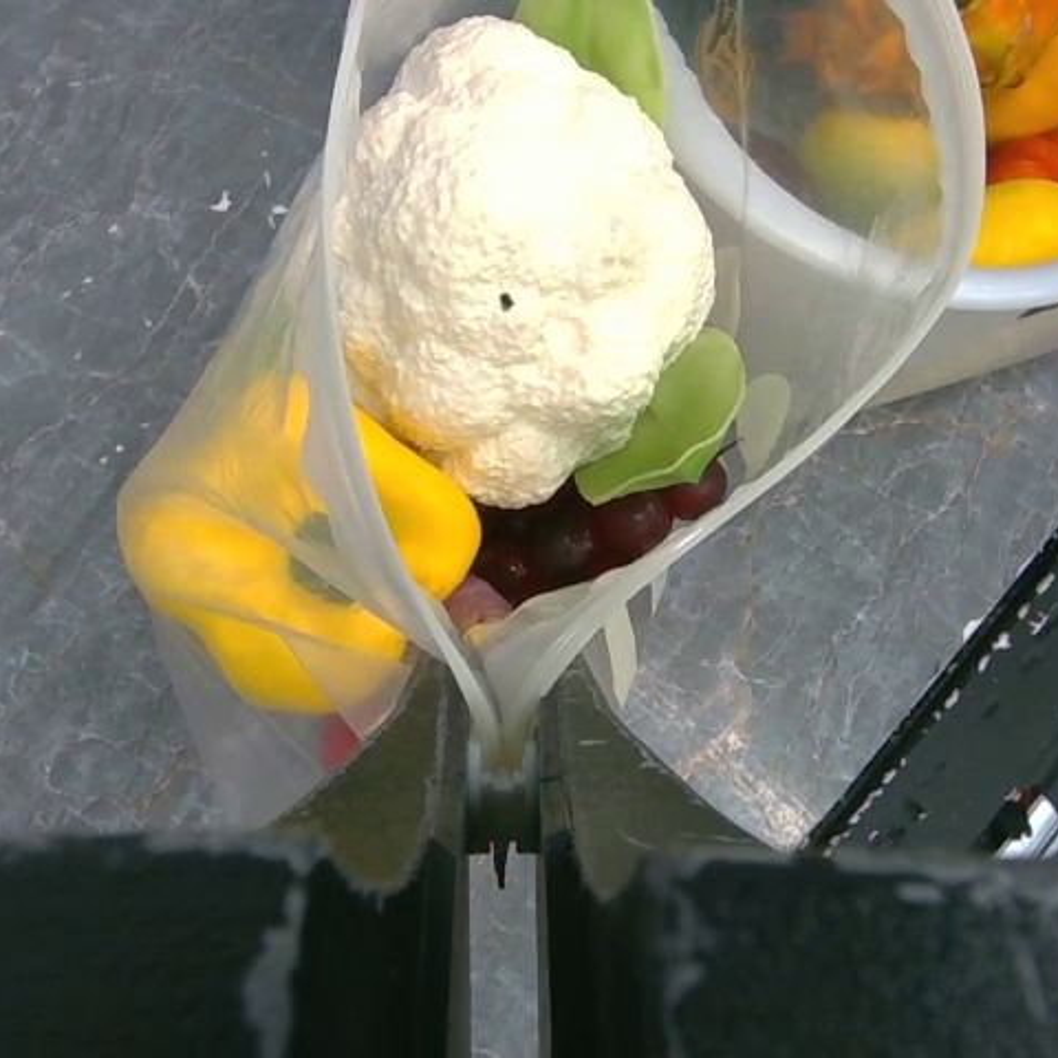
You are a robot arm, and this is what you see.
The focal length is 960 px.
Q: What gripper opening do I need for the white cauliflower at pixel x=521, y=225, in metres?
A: 0.084 metres
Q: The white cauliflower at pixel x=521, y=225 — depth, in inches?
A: 8.0 inches
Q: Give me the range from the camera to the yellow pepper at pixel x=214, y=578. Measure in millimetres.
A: 187 millimetres
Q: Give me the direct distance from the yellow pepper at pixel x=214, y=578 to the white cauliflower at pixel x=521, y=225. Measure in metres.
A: 0.097 metres
